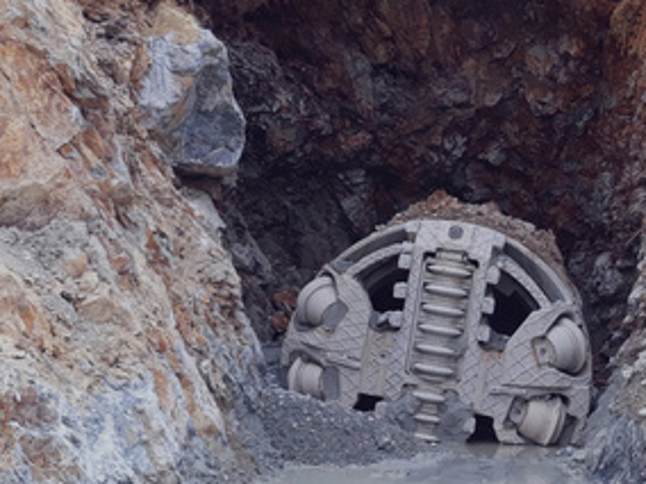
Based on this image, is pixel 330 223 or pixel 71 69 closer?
pixel 71 69

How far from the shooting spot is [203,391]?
23.5ft

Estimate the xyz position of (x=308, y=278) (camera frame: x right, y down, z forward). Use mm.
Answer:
(-150, 399, 12053)

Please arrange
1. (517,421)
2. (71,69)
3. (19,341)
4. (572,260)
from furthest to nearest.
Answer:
(572,260)
(517,421)
(71,69)
(19,341)

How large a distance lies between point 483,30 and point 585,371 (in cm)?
446

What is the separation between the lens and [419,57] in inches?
469

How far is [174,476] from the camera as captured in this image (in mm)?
6246

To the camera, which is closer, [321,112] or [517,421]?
[517,421]

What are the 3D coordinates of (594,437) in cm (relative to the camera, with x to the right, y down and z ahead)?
(194, 140, 768)

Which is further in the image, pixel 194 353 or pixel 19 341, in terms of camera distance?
pixel 194 353

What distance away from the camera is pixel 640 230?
31.7 ft

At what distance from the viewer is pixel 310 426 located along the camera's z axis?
8.00 m

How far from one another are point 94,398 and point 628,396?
11.7ft

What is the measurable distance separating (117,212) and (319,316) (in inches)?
98.5

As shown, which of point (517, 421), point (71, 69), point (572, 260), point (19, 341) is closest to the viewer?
point (19, 341)

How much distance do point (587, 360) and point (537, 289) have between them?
805 mm

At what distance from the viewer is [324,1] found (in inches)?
462

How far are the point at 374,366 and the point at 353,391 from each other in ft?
0.88

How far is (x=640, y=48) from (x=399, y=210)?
11.6 feet

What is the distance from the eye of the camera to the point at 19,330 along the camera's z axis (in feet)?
19.2

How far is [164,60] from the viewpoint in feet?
28.2

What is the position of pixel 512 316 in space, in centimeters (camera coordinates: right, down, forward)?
(182, 72, 1037)

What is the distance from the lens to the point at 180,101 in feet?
28.1
